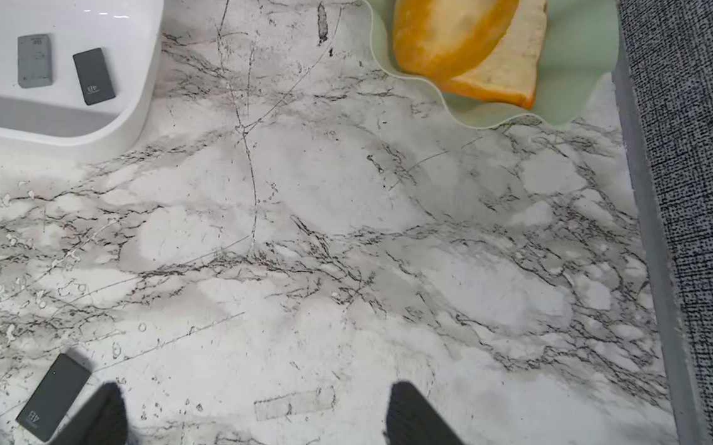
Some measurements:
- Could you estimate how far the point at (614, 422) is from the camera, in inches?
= 15.0
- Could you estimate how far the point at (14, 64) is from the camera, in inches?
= 11.9
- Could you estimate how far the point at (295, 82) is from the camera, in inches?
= 14.8
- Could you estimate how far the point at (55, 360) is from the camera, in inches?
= 10.4
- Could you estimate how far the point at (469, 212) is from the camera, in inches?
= 15.4
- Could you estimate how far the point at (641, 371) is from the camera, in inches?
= 15.7
